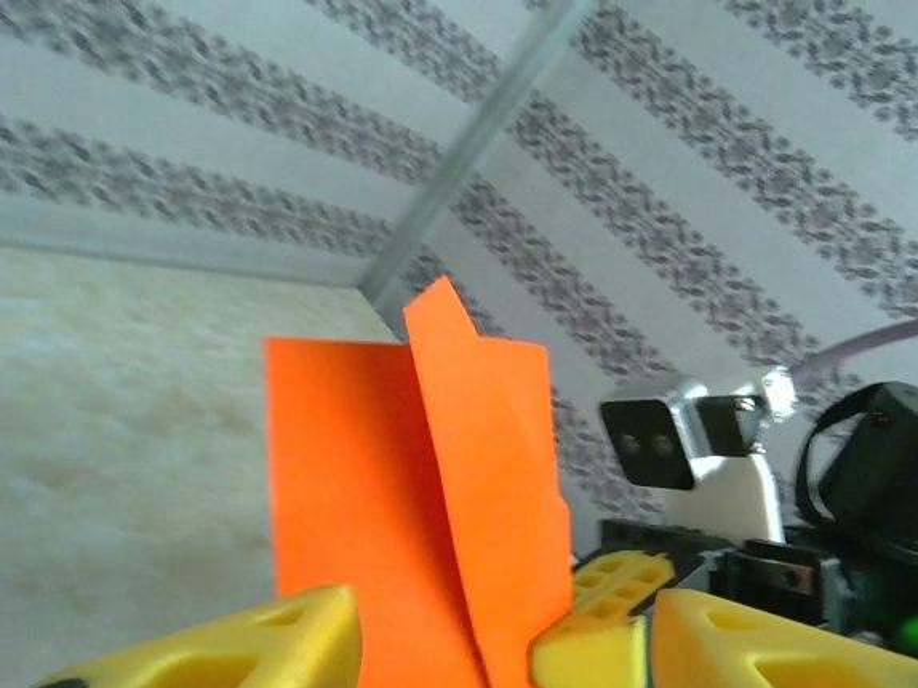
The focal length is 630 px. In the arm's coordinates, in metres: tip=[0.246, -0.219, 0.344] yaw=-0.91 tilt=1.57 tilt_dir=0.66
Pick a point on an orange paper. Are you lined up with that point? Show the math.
Orange paper: at (413, 472)
Going straight down, the gripper lands: below the picture
Offset right in the picture: about 0.000 m
Offset up in the picture: about 0.096 m
Picture right, in the arm's axes = (cos(yaw), sin(yaw)) = (cos(-0.91), sin(-0.91)) = (0.614, -0.790)
Picture up, in the arm's axes = (-sin(yaw), cos(yaw)) = (0.790, 0.614)
Move = offset right * picture right + offset up * picture up = 0.000 * (0.614, -0.790) + 0.096 * (0.790, 0.614) = (0.076, 0.059) m
Goal = tip + move = (0.246, -0.219) + (0.076, 0.059) = (0.322, -0.160) m
Length of the move = sqrt(0.076^2 + 0.059^2) = 0.096 m
Lined up (within 0.02 m)? 0.096 >= 0.02, so no
